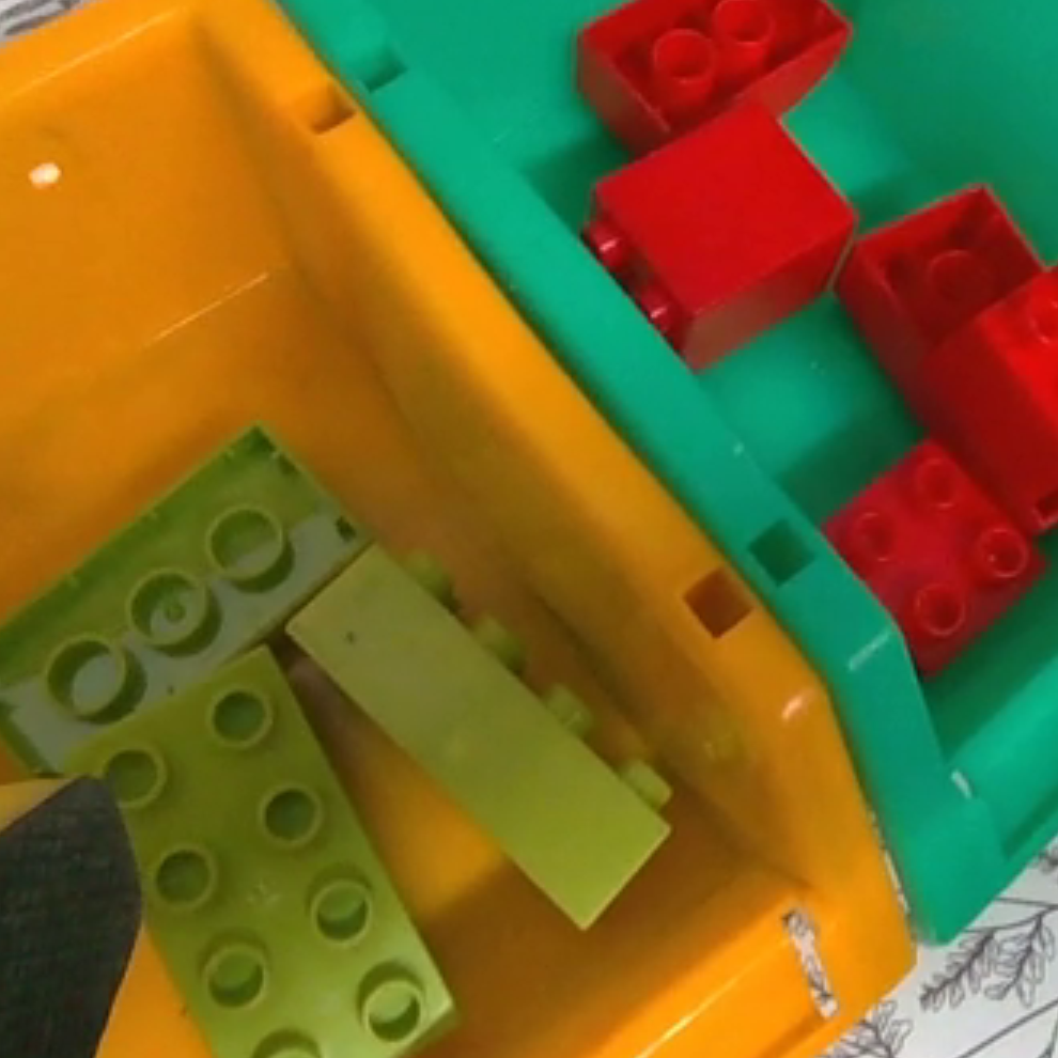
Should a claim that the green rectangular plastic bin at pixel 1030,56 takes up more space than the lime green brick at pixel 575,822 be corrected?
[A] yes
[B] no
B
Calling sorted(objects, key=lambda o: o.y) on pixel coordinates with y pointing down, which is first, the lime green lego at pixel 245,537 or the lime green brick at pixel 575,822?
[A] the lime green brick
[B] the lime green lego
B
If a person has spotted the lime green brick at pixel 575,822, is looking leftward in the picture the right advice for finding the lime green lego at pixel 245,537?
[A] yes
[B] no
A
For the sentence 'the green rectangular plastic bin at pixel 1030,56 is ___ than the lime green brick at pixel 575,822', which word would give a correct statement, bigger or smaller?
[A] smaller
[B] bigger
B
Starting your eye at the lime green brick at pixel 575,822 in the image and moving it to the lime green lego at pixel 245,537, does your gaze move left or right?
[A] right
[B] left
B
